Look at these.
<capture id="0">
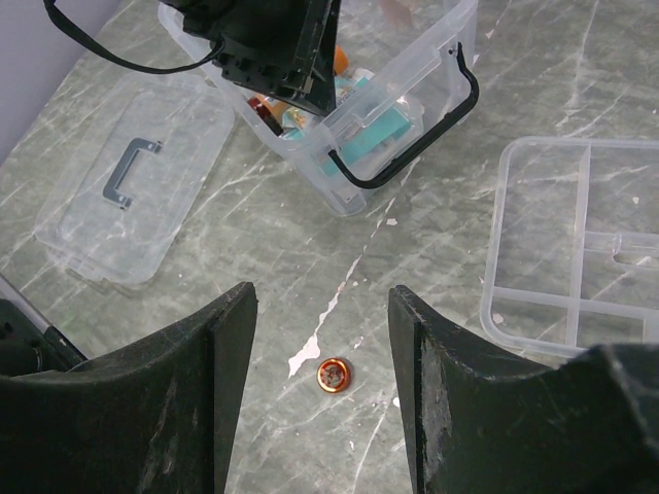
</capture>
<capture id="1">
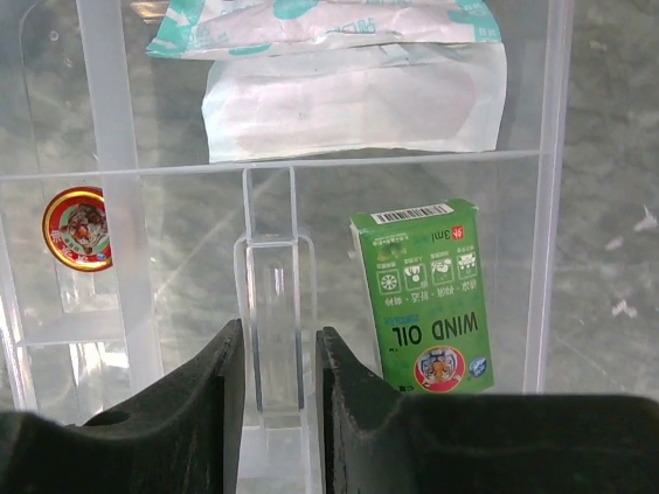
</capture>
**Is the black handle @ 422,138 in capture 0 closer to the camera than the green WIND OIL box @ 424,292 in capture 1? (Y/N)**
N.

